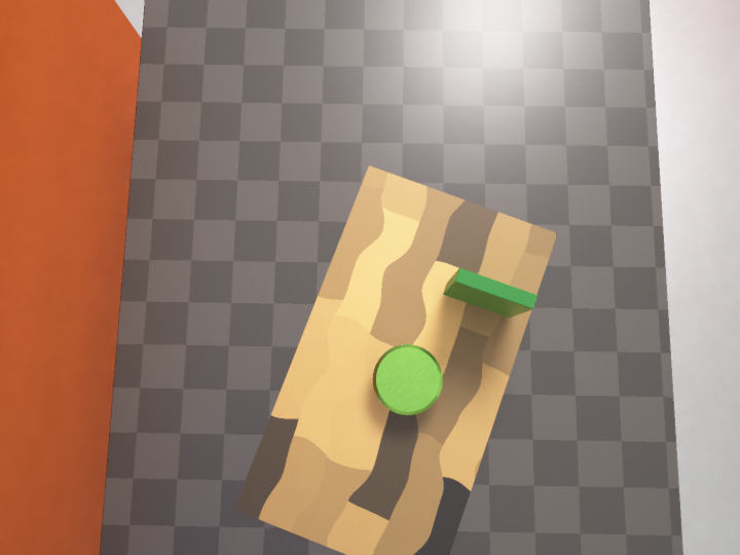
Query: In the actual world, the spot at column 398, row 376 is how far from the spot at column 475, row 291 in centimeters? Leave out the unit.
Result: 14.3
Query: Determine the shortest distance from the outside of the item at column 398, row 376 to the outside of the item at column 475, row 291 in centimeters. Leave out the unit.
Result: 7.5
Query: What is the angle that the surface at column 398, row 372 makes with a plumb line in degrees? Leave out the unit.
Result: 90
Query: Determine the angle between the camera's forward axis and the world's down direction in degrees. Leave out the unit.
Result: 9
